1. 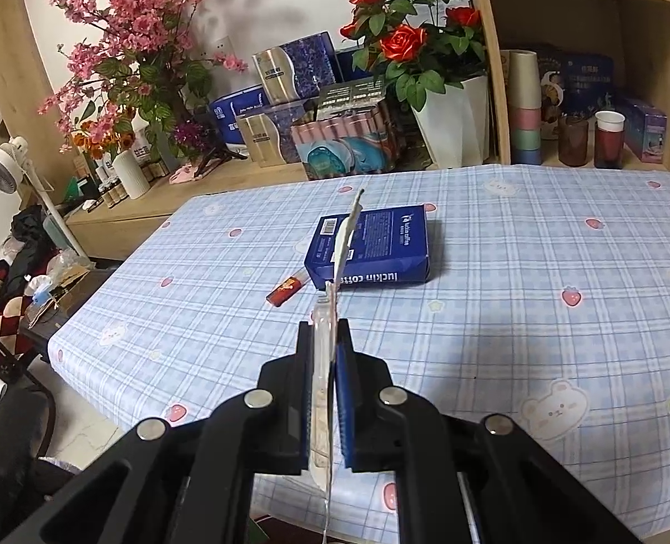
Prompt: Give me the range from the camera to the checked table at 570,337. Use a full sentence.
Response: In camera coordinates, the checked table at 570,337 has a depth of 11.1 inches.

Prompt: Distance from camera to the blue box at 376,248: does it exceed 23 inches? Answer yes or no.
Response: no

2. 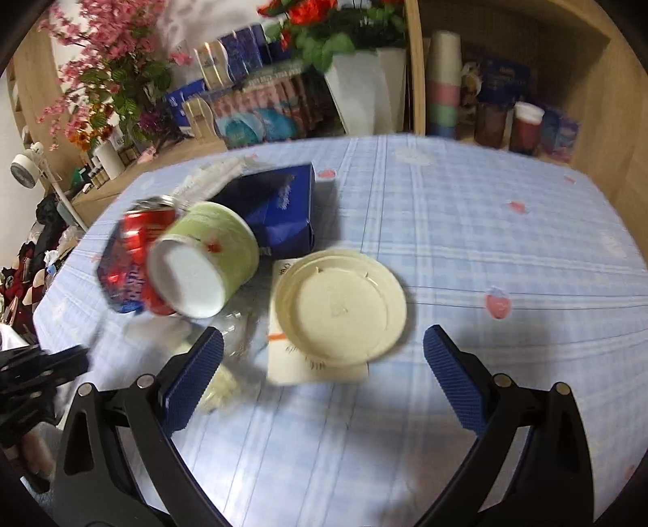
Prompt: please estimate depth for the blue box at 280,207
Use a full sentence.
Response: The blue box at 280,207 lies at roughly 9.1 inches from the camera.

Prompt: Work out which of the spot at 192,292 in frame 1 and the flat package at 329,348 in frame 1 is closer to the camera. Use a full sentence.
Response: Weighing the spot at 192,292 in frame 1 against the flat package at 329,348 in frame 1 for camera distance, the nearer is the flat package at 329,348 in frame 1.

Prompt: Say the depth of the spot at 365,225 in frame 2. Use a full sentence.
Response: The spot at 365,225 in frame 2 sits 10.1 inches from the camera.

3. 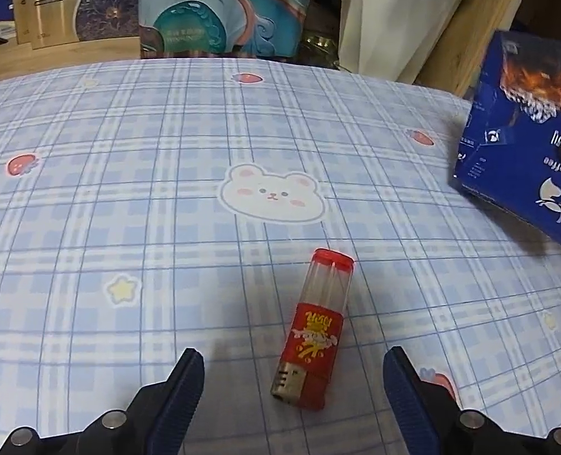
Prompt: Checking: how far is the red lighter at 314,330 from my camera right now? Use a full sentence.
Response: By my estimate, the red lighter at 314,330 is 5.8 inches from the camera.

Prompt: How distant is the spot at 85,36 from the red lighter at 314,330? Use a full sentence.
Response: Measured point to point, the red lighter at 314,330 and the spot at 85,36 are 22.6 inches apart.

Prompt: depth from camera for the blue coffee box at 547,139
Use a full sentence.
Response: Along the camera's viewing axis, the blue coffee box at 547,139 is 7.6 inches out.

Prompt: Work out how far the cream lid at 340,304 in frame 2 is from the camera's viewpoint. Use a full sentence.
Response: The camera depth at the cream lid at 340,304 in frame 2 is 7.4 inches.

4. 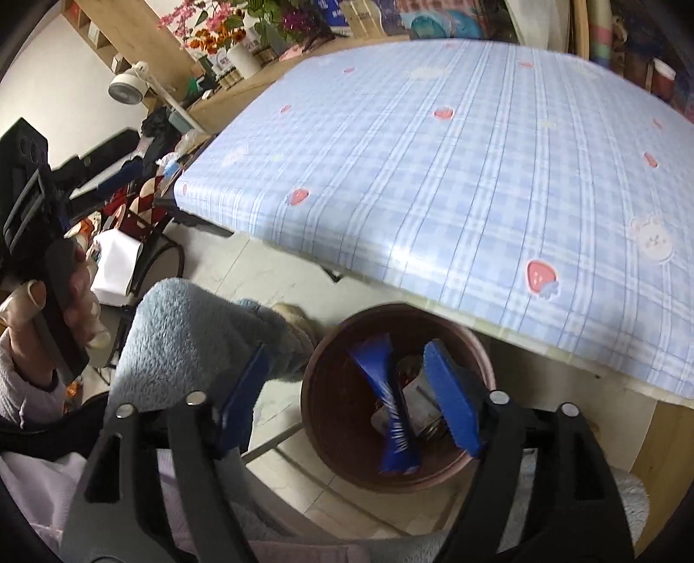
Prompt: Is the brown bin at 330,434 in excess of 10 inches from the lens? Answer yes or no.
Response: yes

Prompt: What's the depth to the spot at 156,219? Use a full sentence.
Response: The distance between the lens and the spot at 156,219 is 56.3 inches.

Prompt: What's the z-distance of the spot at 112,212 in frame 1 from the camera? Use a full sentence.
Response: The spot at 112,212 in frame 1 sits 46.6 inches from the camera.

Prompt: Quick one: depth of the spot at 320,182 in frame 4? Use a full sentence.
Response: The spot at 320,182 in frame 4 is at a depth of 11.4 inches.

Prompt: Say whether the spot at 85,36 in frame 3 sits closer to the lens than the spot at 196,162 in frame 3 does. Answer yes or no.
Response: no

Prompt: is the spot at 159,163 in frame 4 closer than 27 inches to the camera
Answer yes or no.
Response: no

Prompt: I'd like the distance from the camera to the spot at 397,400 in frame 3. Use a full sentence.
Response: The camera depth at the spot at 397,400 in frame 3 is 3.5 inches.

